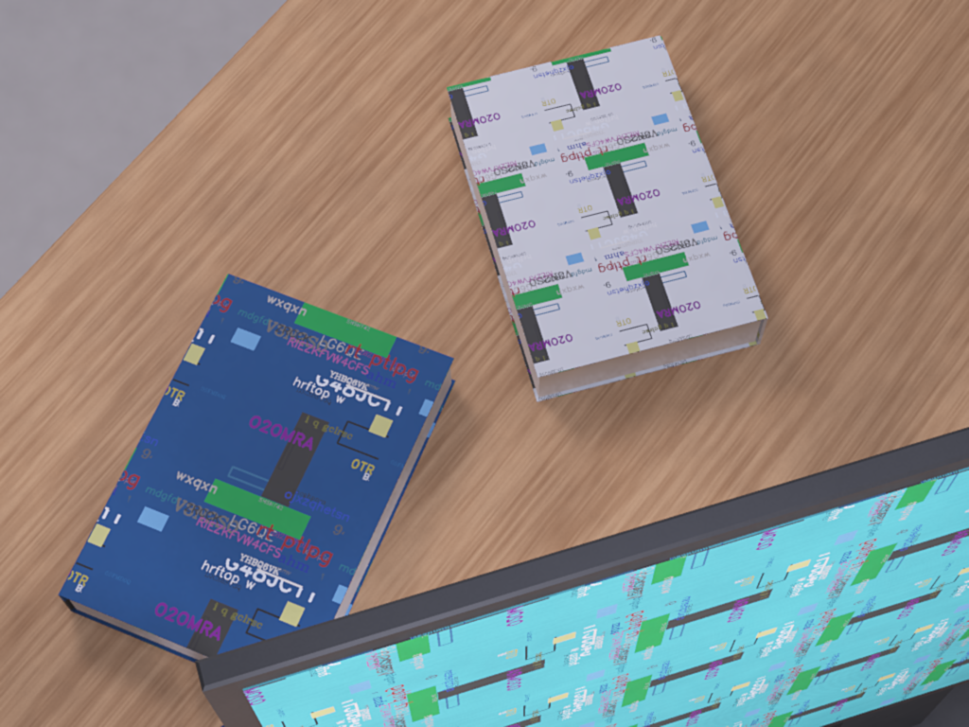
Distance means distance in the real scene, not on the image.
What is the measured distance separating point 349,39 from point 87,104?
876 mm

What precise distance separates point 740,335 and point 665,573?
529 mm

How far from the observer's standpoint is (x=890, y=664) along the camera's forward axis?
26.76 inches

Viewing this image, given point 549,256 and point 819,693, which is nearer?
point 819,693

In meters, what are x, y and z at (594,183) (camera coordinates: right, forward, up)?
(0.061, 1.003, 0.100)

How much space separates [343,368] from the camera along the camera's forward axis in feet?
3.158

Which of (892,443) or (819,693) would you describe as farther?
(892,443)

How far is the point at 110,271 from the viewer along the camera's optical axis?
102.3 centimetres

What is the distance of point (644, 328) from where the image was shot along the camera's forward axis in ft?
3.171

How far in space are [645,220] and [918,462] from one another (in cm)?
54.3

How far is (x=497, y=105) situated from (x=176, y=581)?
1.061ft

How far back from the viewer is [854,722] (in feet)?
2.749

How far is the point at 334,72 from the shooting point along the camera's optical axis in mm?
1075

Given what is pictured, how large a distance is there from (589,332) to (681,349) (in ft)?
0.178

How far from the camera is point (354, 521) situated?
92.8 cm

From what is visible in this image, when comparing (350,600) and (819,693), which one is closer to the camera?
(819,693)

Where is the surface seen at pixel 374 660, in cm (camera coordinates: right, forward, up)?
(-2.8, 45.9, -7.5)

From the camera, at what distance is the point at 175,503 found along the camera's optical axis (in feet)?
3.060

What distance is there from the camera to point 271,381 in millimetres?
960

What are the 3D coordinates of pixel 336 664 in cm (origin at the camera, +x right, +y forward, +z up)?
(-3.7, 45.3, -7.6)

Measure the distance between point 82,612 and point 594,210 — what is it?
1.145ft
